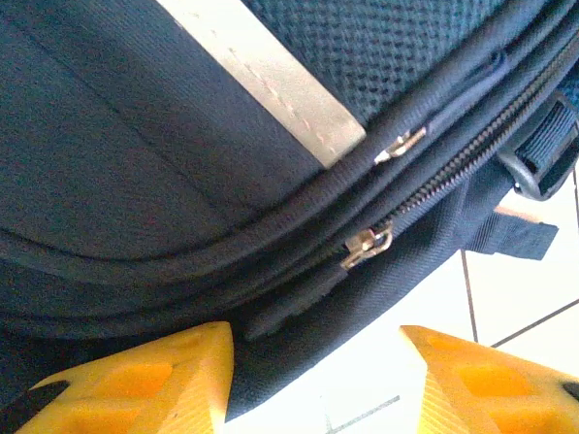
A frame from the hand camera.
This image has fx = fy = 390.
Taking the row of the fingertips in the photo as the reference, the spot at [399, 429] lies below it.
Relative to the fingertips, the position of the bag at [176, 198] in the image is higher.
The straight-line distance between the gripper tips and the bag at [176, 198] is 4.8 centimeters.
